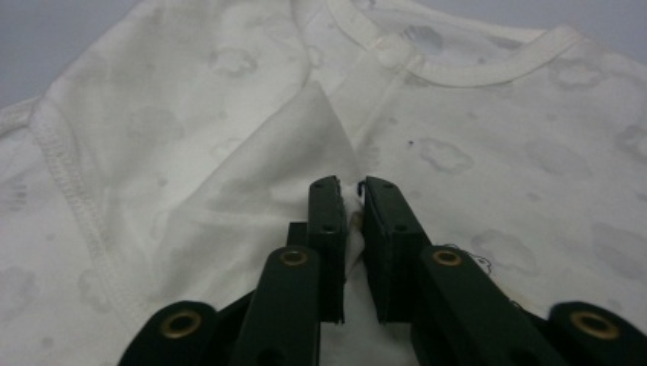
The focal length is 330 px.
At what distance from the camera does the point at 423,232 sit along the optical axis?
0.073 m

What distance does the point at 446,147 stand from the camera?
0.122 metres

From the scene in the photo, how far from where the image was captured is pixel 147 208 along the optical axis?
0.312ft

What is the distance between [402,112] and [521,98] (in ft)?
0.155

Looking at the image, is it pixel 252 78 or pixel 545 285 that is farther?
pixel 252 78

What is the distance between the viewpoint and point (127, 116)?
0.323 ft

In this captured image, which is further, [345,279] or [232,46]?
[232,46]

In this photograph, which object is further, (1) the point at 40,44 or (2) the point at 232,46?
(1) the point at 40,44

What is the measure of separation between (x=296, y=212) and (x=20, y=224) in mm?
109

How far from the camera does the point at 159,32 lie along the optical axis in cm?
10.8

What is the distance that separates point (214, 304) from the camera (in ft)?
0.266

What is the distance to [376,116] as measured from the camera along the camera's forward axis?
129mm

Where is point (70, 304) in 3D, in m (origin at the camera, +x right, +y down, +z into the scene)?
(-0.080, 0.039, 0.104)

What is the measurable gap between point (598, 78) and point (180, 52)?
6.30 inches

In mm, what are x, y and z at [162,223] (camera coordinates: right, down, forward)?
(-45, 11, 92)

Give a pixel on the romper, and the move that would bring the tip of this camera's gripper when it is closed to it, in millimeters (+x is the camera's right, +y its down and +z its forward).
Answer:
[472,130], offset (47, -26, 12)

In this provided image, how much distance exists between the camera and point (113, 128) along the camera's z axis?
96mm

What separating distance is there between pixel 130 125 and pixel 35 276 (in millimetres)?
63
